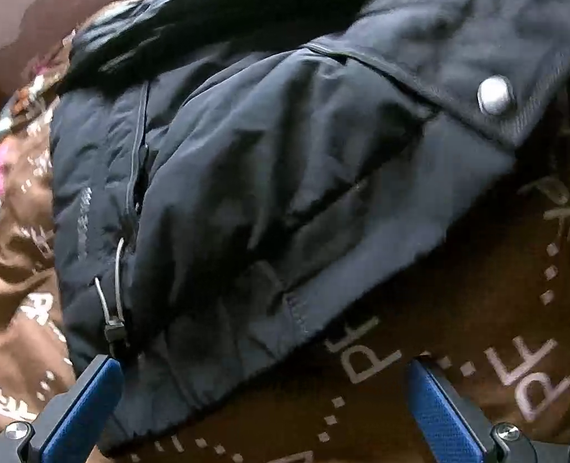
<question>does the point at (227, 230) exceed 0.2m in distance from the camera
(Y/N)</question>
<answer>N</answer>
<question>How far from the camera would you say the point at (133, 410) is? Reply in plain English.</question>
<answer>Somewhere near 0.122m.</answer>
<question>What's nearer the camera in this picture, the point at (44, 53) or the point at (531, 254)? Reply in plain English.</question>
<answer>That would be the point at (531, 254).</answer>
<question>The point at (418, 146) — depth? Reply in plain English.</question>
<answer>Close to 0.124m.</answer>
<question>please estimate depth for the point at (428, 332)
Reply in plain English.</question>
<answer>Roughly 0.112m.</answer>
<question>What's the camera's distance to the point at (171, 352)? Reply in plain English.</question>
<answer>Depth: 0.129m.</answer>
